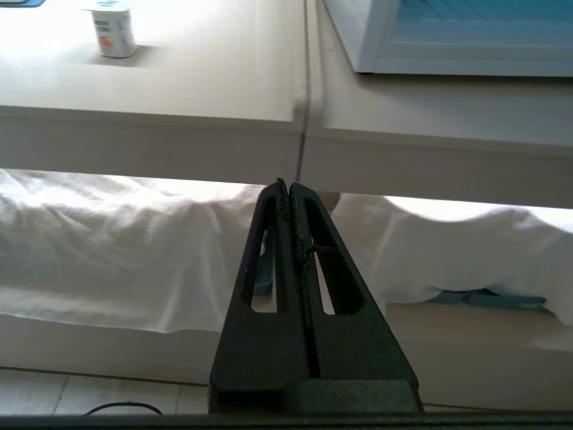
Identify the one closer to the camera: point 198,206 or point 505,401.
Point 198,206.

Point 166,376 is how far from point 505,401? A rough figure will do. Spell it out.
Eighty-nine centimetres.

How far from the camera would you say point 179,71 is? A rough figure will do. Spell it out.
Forty-nine centimetres.

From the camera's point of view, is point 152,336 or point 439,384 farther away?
Point 439,384.

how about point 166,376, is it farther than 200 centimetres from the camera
No.

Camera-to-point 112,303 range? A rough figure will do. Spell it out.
Seventy-nine centimetres.

